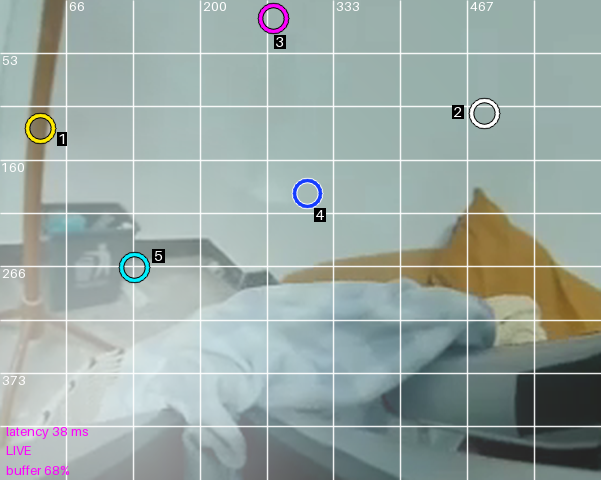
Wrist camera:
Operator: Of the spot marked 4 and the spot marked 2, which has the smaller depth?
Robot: The spot marked 2
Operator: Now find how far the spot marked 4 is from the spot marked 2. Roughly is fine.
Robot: 59 cm
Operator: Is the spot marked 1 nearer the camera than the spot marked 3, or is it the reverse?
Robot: The spot marked 1
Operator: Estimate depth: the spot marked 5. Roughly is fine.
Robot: 105 cm
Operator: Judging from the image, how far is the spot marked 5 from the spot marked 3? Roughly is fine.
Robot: 100 cm
